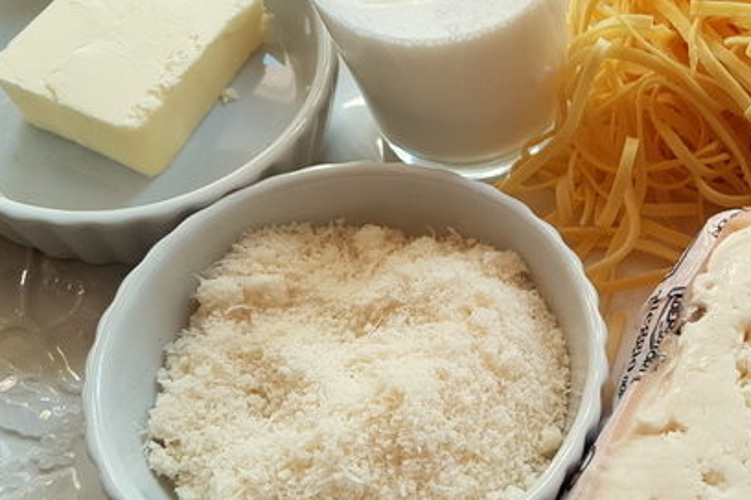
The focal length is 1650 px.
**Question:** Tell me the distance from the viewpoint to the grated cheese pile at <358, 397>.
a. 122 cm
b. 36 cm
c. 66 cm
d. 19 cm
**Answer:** b.

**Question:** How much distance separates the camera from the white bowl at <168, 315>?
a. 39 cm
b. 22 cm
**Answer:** a.

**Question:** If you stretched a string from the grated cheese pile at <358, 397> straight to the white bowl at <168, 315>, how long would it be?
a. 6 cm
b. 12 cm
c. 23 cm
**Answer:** a.

